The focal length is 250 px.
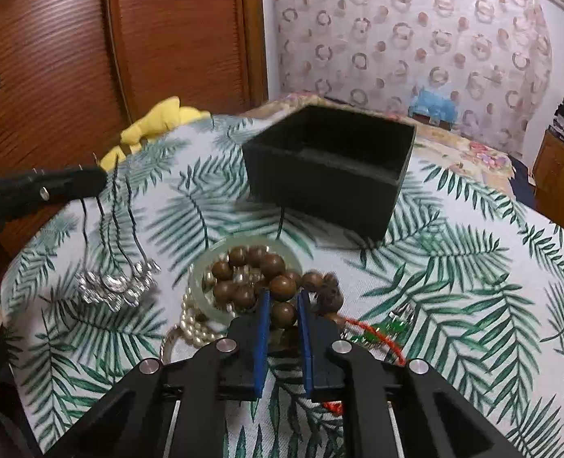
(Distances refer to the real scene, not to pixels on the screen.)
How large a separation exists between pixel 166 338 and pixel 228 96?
4.207 ft

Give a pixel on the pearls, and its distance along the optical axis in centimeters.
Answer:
(195, 327), 14.2 centimeters

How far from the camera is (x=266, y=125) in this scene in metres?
0.369

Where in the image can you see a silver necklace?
[116,282]

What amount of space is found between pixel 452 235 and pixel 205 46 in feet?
3.982

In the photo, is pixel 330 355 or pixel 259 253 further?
pixel 259 253

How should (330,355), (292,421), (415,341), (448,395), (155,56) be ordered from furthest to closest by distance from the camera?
(155,56), (415,341), (292,421), (330,355), (448,395)

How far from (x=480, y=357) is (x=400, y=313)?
70 millimetres

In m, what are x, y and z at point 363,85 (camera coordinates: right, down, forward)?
(0.651, -1.165, 1.704)

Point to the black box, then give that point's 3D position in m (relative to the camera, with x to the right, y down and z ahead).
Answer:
(325, 181), at (0.031, -0.034, 0.177)

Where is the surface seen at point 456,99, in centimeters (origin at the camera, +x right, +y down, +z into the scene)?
(129.8, -98.1, 134.8)

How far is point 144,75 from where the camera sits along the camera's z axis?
0.722 meters

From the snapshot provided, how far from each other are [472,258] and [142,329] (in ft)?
0.864

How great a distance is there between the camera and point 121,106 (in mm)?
732

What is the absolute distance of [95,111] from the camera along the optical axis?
645 millimetres

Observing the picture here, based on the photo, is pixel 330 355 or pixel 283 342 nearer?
pixel 330 355

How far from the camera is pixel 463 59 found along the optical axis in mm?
1121

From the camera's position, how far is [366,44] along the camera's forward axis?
1.458 meters

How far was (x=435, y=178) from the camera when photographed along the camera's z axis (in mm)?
247

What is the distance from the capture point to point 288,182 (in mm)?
198
